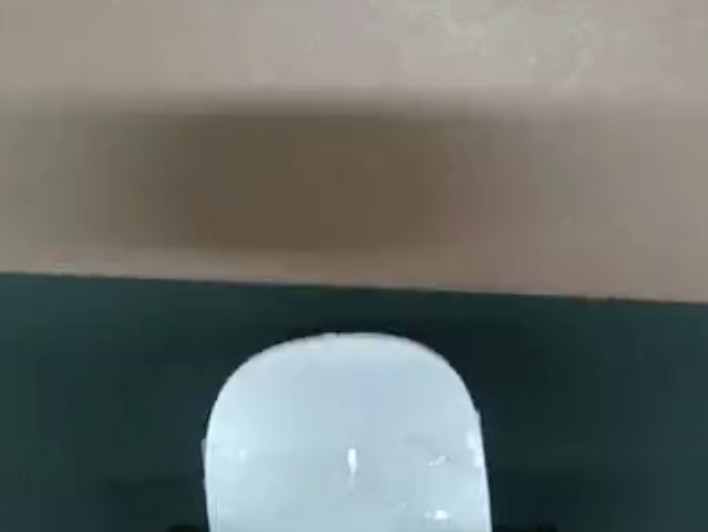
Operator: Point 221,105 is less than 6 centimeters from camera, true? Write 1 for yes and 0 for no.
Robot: 0
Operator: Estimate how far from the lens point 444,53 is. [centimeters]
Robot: Looks like 14.9 centimeters.
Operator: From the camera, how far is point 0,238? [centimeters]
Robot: Somewhere near 16.4 centimeters.
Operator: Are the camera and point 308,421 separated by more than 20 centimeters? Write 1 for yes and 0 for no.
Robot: 0
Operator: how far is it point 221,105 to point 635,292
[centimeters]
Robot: My estimate is 10.1 centimeters.
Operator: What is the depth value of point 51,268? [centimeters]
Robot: It's about 16.4 centimeters away.
